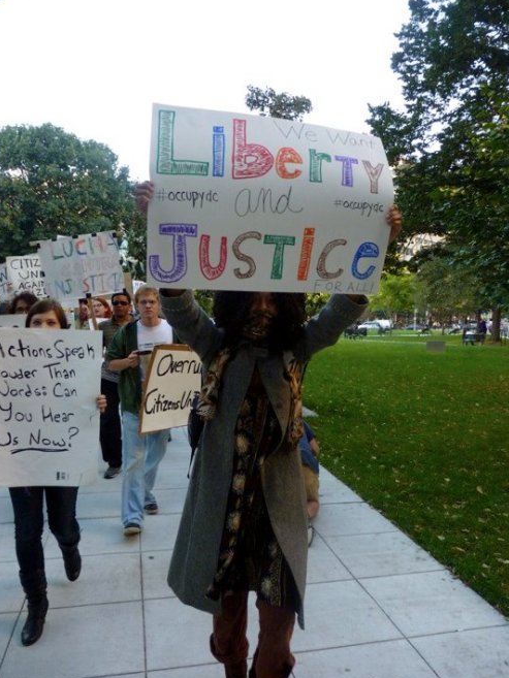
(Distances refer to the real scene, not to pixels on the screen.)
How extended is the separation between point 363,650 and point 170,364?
7.72 feet

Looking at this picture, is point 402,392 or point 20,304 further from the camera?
point 402,392

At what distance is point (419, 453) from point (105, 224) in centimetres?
2187

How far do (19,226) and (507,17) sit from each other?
20.8 meters

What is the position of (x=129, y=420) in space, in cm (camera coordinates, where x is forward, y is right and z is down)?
(437, -95, 62)

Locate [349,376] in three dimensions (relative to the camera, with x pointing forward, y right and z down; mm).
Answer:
(15658, 2596, 1016)

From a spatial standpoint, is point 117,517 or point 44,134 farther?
point 44,134

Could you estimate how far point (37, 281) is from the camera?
26.2ft

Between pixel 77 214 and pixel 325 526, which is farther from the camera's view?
pixel 77 214

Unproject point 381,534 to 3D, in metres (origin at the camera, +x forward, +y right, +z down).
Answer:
(4.50, 1.00, 1.53)

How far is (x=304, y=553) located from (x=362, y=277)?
1082mm

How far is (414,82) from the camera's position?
16413mm

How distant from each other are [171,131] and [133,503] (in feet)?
10.1

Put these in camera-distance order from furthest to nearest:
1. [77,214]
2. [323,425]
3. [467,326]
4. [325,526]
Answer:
[467,326]
[77,214]
[323,425]
[325,526]

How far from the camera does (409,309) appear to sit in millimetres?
71434

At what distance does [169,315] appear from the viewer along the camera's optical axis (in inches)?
83.8

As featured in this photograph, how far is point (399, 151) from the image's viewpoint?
16203mm

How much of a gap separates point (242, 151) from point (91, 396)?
1.73 meters

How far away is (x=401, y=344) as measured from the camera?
34.0 m

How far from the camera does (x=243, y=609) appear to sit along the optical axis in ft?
7.34

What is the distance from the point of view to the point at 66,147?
91.8 feet

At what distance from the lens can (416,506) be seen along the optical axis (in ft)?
17.2

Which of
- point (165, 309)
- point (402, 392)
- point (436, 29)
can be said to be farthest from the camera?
point (436, 29)
